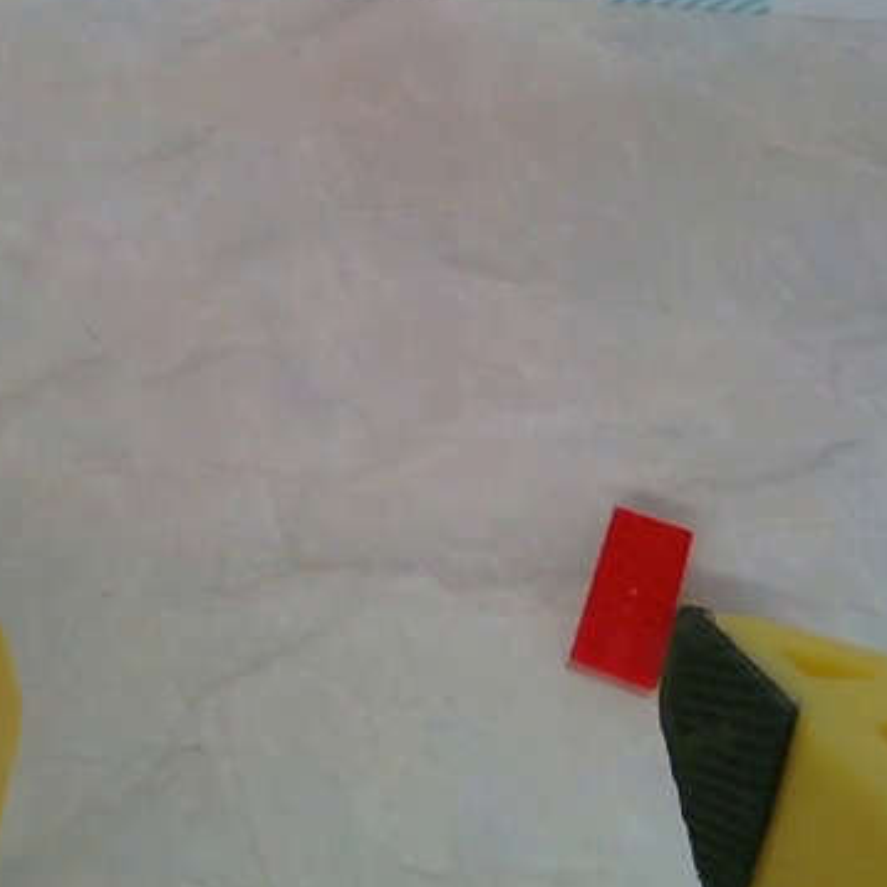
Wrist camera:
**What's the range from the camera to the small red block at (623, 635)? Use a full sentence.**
The z-distance from the camera to the small red block at (623, 635) is 36.2 centimeters.

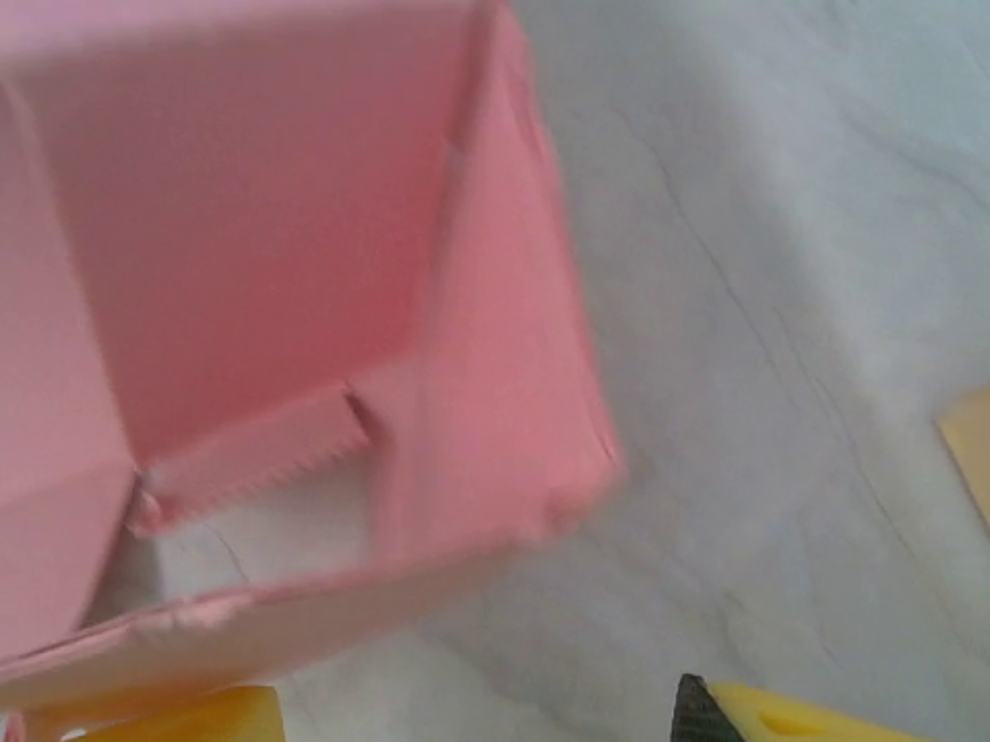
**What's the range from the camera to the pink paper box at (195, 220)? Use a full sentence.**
The z-distance from the camera to the pink paper box is 6.7 centimeters.

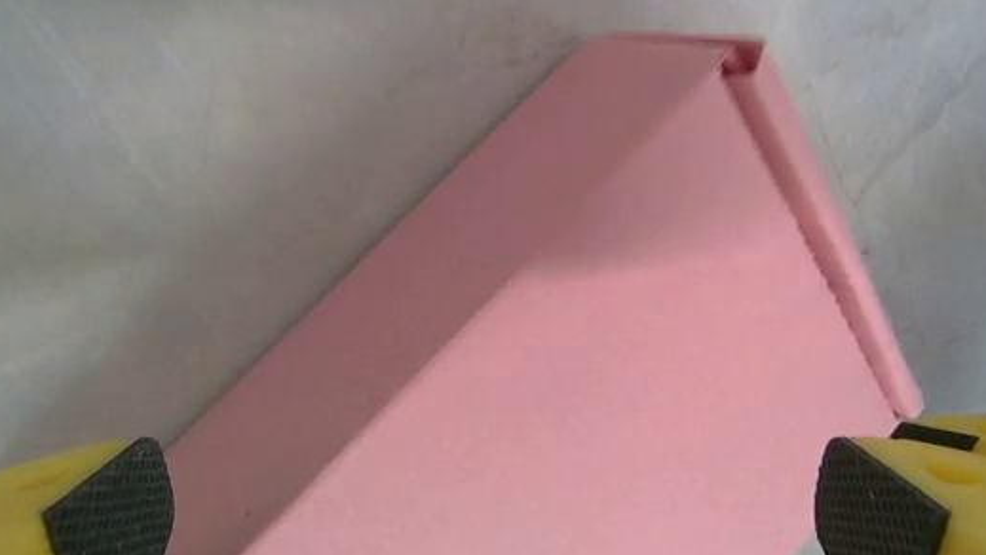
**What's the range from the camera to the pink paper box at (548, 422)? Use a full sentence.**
The z-distance from the camera to the pink paper box is 11.6 centimeters.

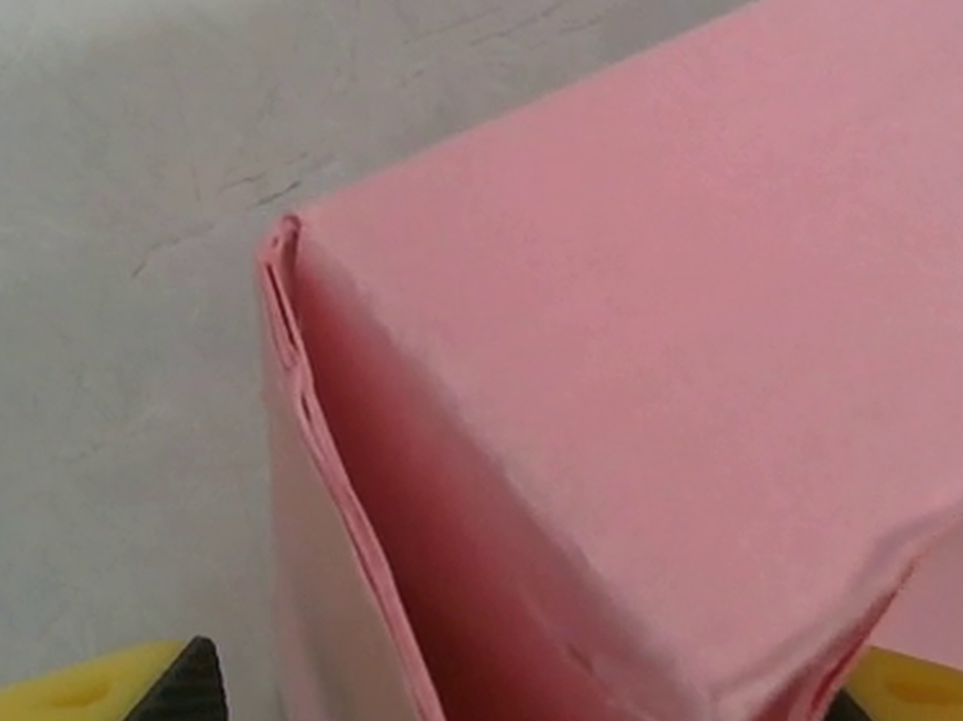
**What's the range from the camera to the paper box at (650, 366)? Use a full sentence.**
The z-distance from the camera to the paper box at (650, 366) is 6.0 centimeters.

